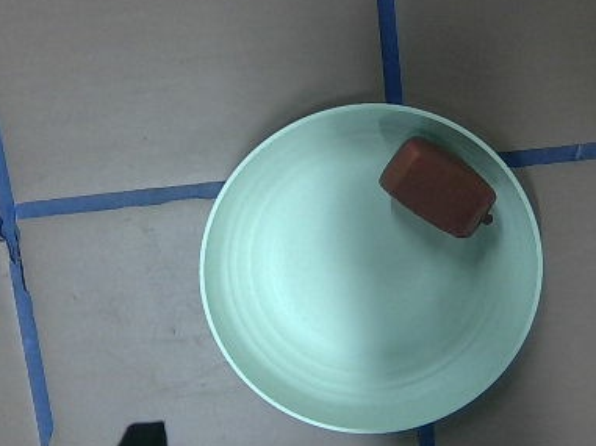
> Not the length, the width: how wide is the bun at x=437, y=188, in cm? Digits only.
4.0
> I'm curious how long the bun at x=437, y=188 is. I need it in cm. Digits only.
6.8
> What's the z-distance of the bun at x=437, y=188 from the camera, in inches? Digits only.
15.4
